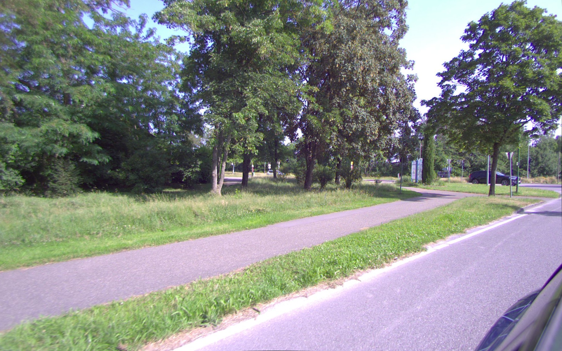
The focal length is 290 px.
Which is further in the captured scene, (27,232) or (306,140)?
(306,140)

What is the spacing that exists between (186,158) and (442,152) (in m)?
55.4

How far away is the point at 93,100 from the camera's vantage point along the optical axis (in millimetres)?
14601

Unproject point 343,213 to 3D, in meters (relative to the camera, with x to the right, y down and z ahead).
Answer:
(2.42, 1.43, 10.56)

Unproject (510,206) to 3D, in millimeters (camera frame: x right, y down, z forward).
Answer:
(9517, 1358, 11857)

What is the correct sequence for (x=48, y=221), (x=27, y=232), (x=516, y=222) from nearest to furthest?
1. (x=27, y=232)
2. (x=48, y=221)
3. (x=516, y=222)

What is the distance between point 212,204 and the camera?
9.26 m

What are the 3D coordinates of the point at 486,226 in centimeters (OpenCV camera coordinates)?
(598, 149, 828)

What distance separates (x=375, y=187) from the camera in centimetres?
2068

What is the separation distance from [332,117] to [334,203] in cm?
369

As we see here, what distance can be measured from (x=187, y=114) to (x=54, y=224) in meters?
16.7

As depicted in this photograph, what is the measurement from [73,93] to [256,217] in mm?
10038

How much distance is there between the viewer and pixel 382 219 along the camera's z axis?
29.7 ft

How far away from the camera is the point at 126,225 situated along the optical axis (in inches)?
267

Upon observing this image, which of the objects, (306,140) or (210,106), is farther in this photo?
(306,140)

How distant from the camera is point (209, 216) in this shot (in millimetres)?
8576

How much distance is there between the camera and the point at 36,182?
15794 millimetres

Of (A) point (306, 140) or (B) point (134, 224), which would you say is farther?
(A) point (306, 140)

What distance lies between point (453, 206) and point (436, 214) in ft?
8.62

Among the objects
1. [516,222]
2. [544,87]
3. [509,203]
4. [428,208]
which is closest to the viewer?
[516,222]

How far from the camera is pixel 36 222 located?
633 cm

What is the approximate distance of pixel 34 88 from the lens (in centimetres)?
1527

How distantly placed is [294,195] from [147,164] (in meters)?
8.63
